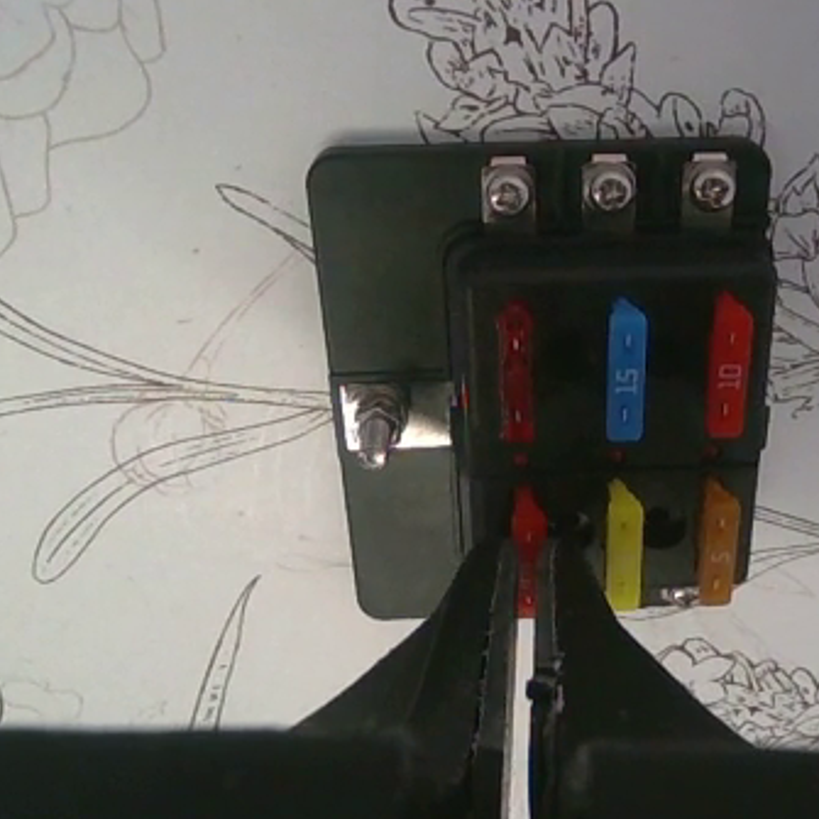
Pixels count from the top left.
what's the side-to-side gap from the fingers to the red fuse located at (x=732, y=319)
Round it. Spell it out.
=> right three centimetres
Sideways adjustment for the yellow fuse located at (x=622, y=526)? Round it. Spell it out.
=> right two centimetres
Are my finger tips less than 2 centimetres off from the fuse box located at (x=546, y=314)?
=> nope
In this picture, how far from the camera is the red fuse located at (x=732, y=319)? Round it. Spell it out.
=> fourteen centimetres
